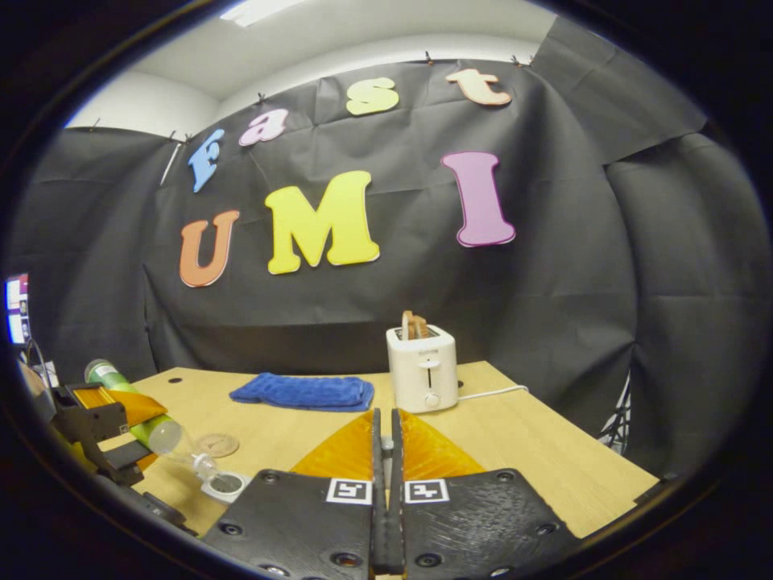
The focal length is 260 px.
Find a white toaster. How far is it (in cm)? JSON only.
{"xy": [423, 363], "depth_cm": 43.1}
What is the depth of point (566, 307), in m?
0.554
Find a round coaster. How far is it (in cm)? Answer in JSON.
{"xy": [216, 444], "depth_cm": 30.7}
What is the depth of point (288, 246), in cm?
71.1
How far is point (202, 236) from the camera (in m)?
0.756
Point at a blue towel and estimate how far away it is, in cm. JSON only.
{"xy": [320, 393], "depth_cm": 53.4}
